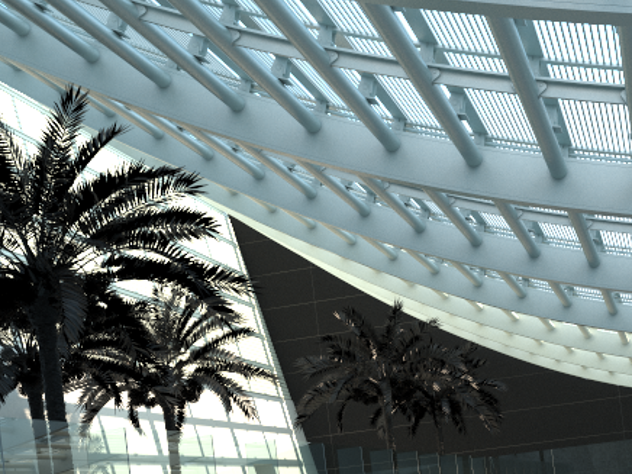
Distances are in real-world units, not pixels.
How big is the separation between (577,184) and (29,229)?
6415 millimetres

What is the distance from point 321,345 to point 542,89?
35.9m

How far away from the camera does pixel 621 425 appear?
142 ft

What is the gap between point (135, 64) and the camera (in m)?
14.8

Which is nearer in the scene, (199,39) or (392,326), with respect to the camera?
(199,39)

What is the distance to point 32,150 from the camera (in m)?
33.4

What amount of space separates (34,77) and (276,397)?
23455mm

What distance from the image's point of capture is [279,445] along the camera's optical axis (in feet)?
67.3

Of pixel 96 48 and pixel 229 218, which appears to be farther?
pixel 229 218

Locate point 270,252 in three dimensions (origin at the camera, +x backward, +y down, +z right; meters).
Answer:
(-47.87, 0.66, -1.66)

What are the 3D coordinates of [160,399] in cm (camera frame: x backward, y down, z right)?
(-2777, 354, -340)

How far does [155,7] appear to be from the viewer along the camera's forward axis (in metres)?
12.4

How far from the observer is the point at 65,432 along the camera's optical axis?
13570 millimetres

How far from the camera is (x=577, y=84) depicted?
11.2m

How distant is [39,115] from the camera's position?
1374 inches

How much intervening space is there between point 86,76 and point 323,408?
31581mm

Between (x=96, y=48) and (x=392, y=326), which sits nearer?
(x=96, y=48)

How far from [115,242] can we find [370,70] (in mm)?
4025

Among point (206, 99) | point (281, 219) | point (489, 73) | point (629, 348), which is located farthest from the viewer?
point (629, 348)

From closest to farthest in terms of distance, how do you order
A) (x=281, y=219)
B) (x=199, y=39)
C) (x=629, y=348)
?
(x=199, y=39), (x=281, y=219), (x=629, y=348)

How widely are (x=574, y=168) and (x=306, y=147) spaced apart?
121 inches

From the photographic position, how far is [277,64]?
1362 cm

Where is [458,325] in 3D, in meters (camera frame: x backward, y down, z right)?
(-38.73, 2.68, 4.36)
